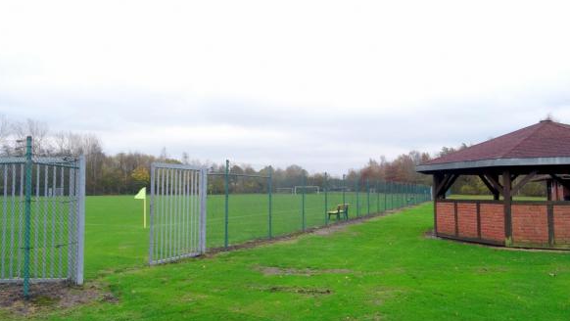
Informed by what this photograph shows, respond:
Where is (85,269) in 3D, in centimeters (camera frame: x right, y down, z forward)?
(-400, 219, 924)

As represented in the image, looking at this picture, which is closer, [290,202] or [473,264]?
[473,264]

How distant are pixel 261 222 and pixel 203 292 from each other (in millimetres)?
13377

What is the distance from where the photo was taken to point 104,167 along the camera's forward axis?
57687 mm

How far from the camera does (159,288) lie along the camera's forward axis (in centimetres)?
750

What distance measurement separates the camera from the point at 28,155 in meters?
6.82

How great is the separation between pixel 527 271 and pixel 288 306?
16.9 ft

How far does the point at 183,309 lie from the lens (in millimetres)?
6181

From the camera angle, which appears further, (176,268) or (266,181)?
(266,181)

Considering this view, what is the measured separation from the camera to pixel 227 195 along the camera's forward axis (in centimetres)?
1264

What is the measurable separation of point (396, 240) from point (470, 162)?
327cm

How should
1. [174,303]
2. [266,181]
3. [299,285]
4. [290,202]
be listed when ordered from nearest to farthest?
1. [174,303]
2. [299,285]
3. [266,181]
4. [290,202]

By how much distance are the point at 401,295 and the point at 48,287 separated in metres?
5.58

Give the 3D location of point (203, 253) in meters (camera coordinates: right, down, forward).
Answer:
(-1.97, 2.26, 11.11)

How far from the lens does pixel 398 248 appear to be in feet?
39.9

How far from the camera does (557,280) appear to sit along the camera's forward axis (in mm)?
7916

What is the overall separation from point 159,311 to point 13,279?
3.14 metres

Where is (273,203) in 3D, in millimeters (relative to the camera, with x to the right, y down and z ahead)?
(-470, 1781, 19213)

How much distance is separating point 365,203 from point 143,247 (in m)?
21.4

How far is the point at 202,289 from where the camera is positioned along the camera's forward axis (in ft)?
24.4

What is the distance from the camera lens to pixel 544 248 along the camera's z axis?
11455 mm

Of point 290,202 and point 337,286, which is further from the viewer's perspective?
point 290,202

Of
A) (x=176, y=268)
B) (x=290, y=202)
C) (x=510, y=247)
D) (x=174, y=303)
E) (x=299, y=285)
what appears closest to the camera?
(x=174, y=303)
